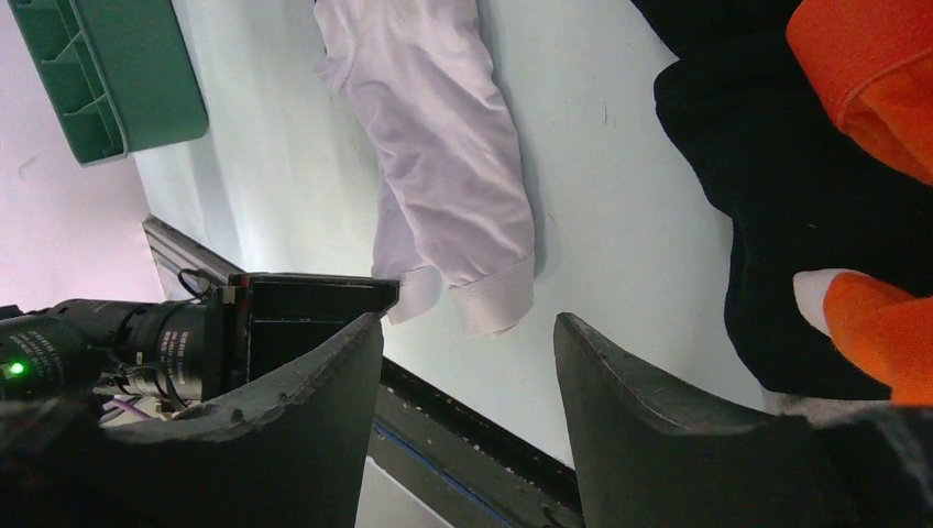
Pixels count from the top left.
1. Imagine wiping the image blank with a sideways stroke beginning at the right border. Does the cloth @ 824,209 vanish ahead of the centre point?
yes
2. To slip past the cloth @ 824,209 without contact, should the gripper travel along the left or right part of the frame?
left
